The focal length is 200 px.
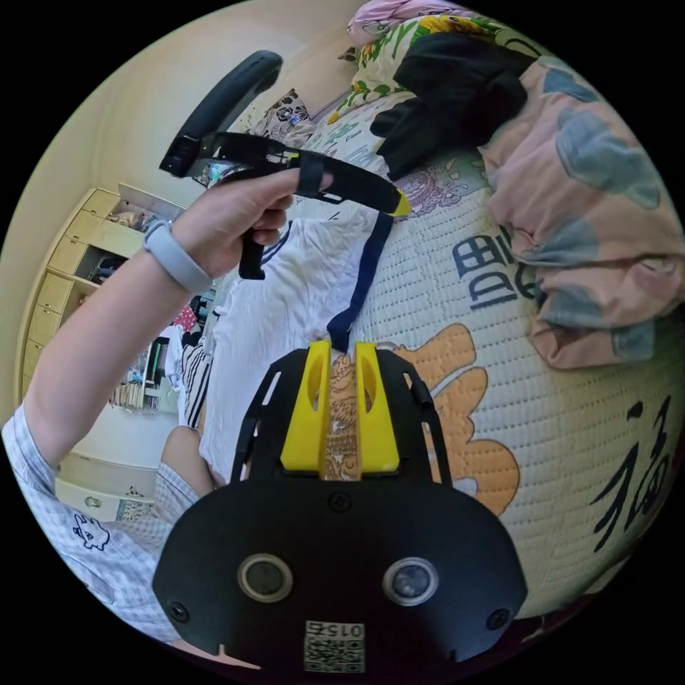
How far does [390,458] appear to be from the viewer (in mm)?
59

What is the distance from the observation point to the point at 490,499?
3.23 inches

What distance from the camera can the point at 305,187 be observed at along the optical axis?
0.362 ft

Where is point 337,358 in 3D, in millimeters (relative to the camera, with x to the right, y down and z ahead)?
(-3, 10, 196)

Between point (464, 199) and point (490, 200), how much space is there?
44mm

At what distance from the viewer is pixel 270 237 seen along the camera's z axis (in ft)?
0.50

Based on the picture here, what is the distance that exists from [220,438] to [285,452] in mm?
472

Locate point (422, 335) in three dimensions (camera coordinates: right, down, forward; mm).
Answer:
(62, -9, 145)

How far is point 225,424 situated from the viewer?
382 millimetres

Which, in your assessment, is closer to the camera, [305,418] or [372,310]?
[305,418]

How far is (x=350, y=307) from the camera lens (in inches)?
7.73

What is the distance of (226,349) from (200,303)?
1131mm

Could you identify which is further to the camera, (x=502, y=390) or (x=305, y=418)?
(x=502, y=390)

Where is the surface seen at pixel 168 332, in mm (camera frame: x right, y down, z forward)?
(-1244, -112, 1112)

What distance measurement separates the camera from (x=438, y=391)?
12.7cm

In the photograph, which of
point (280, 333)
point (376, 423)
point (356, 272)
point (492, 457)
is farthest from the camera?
point (280, 333)

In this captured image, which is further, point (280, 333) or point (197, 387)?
point (197, 387)

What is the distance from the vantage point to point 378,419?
0.07m

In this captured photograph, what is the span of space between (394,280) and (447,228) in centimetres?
7.0

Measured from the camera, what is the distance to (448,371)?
12.6 centimetres

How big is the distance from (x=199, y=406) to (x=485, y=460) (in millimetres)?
754

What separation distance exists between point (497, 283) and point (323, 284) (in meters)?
0.19

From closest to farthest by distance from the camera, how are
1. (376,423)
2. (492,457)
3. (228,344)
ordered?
(376,423)
(492,457)
(228,344)
